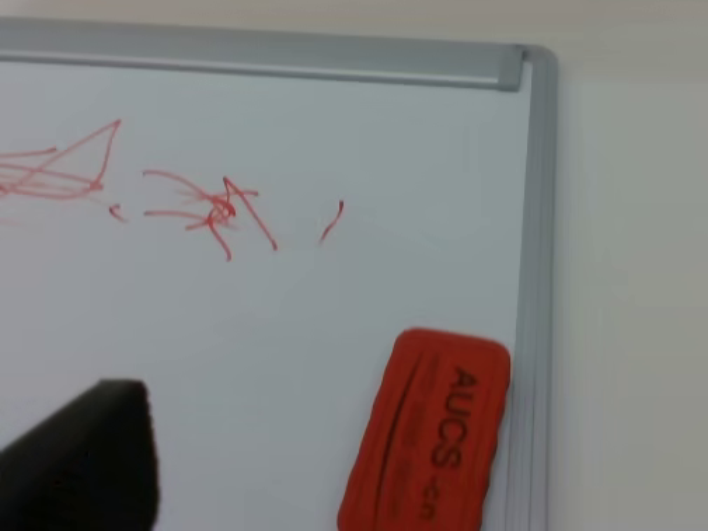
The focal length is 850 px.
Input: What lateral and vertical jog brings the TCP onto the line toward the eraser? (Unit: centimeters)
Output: 0.7 to the left, then 17.0 down
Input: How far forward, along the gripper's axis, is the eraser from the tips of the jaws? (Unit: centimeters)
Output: 21.1
